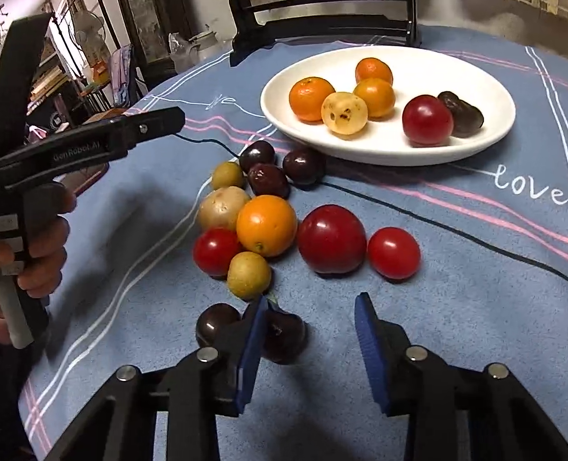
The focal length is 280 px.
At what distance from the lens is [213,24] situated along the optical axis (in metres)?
1.267

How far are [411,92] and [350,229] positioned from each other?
8.51 inches

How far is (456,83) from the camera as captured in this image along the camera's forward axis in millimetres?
242

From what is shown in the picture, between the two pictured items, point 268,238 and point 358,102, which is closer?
point 268,238

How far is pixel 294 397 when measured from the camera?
12.3cm

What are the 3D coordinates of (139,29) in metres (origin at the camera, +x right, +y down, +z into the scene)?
(-0.975, -1.276, 1.272)

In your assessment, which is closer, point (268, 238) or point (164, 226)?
point (268, 238)

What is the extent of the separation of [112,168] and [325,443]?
400 millimetres

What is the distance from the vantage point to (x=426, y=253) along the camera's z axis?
15.0 cm

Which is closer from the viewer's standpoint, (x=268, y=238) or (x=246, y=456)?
(x=246, y=456)

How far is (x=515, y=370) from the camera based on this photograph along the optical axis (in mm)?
92

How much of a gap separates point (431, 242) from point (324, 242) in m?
0.068

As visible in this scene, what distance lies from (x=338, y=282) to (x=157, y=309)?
0.123 meters

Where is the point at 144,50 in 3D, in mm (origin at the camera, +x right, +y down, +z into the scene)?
(-971, -1186, 1416)

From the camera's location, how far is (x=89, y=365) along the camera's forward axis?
0.156 m

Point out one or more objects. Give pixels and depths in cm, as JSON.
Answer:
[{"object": "dark plum", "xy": [284, 336], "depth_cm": 12.6}, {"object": "large red fruit", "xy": [331, 239], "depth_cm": 14.3}, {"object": "white plate", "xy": [489, 83], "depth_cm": 20.8}, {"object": "blue tablecloth", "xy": [476, 320], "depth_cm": 11.6}]

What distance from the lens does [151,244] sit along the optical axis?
21.6 centimetres

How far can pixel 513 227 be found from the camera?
13.6 centimetres
